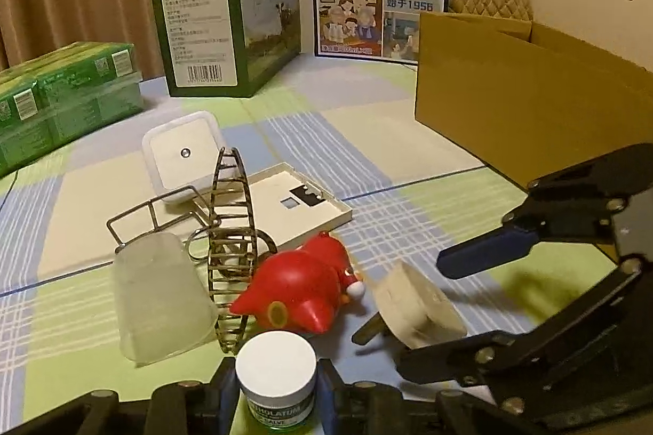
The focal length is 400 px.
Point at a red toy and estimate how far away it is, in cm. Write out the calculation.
Position in the image: (299, 288)
Edge pixels: (267, 258), (331, 324)
Span in the image = √((331 − 267)² + (324 − 258)²) = 92 px
Actual span ≈ 4.5 cm
Distance from the camera = focal length × actual span ÷ span in the image = 400 × 4.5 ÷ 92 = 19.6 cm
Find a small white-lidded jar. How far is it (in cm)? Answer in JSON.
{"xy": [276, 364], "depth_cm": 14.1}
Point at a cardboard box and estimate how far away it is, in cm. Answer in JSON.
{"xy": [225, 8], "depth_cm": 39.9}
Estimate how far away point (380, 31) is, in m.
0.559
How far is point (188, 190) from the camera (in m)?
0.288
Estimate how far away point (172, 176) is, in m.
0.286
